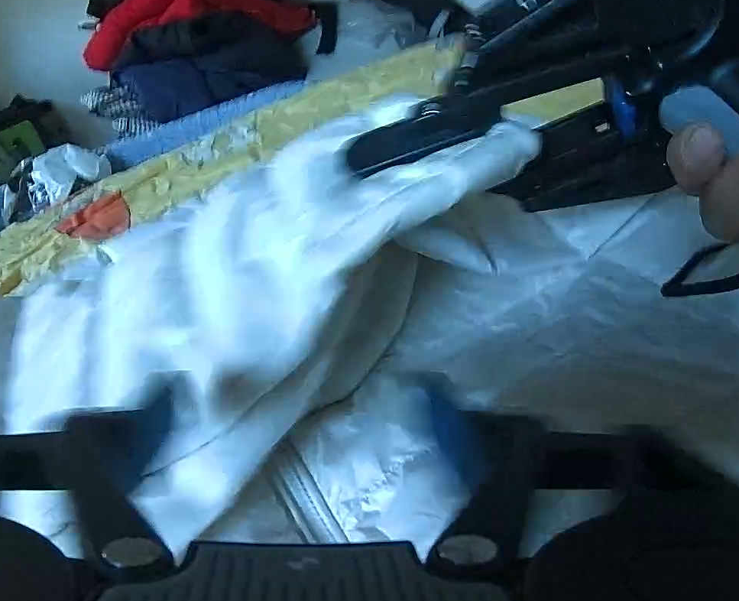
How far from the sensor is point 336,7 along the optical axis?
1.671 meters

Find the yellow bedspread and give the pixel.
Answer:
(232, 136)

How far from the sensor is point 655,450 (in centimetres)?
8.8

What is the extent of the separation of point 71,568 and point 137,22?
1.746 m

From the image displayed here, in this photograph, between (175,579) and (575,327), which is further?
(575,327)

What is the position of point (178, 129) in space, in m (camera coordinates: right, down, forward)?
(-0.288, -0.257, 0.808)

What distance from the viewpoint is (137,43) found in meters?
1.443

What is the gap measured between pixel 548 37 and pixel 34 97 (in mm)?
2779

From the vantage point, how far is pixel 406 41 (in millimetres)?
1671

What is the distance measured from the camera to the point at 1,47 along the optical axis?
2104mm

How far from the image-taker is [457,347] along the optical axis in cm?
22.5

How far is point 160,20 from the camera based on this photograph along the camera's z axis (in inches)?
55.72

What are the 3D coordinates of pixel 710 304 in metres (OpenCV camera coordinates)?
(0.136, 0.005, 0.199)

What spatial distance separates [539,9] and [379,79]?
0.590 meters

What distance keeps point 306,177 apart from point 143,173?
0.522 metres

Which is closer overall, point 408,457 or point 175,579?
point 175,579

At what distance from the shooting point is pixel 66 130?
2.236m

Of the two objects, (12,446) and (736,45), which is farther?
(736,45)

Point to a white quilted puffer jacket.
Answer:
[278,274]
